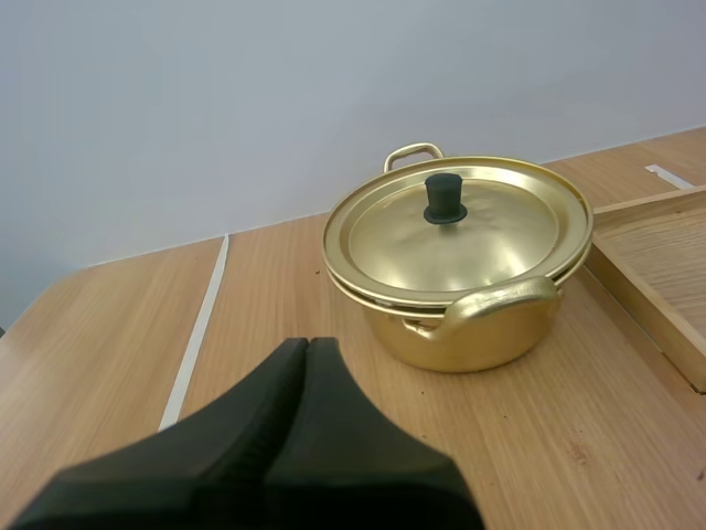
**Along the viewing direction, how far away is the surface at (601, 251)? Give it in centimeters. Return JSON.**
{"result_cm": 30.9}

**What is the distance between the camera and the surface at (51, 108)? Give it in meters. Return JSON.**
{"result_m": 0.411}

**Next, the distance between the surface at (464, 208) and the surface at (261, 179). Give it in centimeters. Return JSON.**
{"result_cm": 26.5}

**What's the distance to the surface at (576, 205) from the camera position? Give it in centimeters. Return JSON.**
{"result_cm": 27.2}

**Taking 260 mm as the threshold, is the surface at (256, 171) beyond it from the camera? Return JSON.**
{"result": true}

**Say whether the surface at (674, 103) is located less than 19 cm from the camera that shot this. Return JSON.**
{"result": false}

